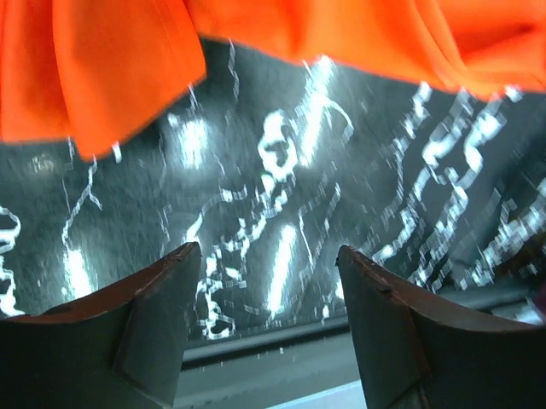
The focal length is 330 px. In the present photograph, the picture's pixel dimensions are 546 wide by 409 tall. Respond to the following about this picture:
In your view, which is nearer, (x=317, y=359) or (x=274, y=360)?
(x=274, y=360)

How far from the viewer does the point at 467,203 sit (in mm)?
305

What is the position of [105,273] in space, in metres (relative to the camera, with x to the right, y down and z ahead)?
(-0.109, 0.043, 0.212)

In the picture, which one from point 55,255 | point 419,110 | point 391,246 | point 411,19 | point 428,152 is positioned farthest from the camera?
point 391,246

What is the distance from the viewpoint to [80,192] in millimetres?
176

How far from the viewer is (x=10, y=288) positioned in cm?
19.5

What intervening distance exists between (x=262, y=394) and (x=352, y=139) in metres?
0.307

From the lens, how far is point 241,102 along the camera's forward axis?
17.8 centimetres

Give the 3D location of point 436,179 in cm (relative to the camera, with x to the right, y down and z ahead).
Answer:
(13.2, -2.3, 27.0)

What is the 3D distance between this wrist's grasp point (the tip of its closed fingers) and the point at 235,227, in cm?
8.2

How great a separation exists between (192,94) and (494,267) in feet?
1.344

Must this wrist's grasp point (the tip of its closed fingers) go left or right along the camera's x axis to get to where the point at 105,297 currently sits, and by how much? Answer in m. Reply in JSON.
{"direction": "left", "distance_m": 0.042}

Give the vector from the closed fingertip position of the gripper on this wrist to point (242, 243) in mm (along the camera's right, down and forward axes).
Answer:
(-21, 6, 88)

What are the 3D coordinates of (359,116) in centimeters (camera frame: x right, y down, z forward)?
(5.4, -5.8, 20.9)

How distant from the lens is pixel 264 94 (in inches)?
7.08

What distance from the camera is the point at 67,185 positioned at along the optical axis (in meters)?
0.172

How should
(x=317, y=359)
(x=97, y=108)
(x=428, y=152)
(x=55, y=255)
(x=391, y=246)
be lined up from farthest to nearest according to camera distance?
(x=317, y=359), (x=391, y=246), (x=428, y=152), (x=55, y=255), (x=97, y=108)

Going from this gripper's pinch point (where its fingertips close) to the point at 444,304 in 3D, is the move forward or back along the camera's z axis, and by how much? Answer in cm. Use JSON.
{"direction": "back", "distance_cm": 6.2}

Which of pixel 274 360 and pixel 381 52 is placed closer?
pixel 381 52

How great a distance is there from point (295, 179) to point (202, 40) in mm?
101

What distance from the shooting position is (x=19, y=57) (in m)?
0.119

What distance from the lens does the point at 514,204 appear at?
1.098 feet

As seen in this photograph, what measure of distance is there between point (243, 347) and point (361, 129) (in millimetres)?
226

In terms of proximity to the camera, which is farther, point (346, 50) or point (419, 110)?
point (419, 110)

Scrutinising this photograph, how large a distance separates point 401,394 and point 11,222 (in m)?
0.197

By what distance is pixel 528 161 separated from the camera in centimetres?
30.0

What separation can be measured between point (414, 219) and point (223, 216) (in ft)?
0.562
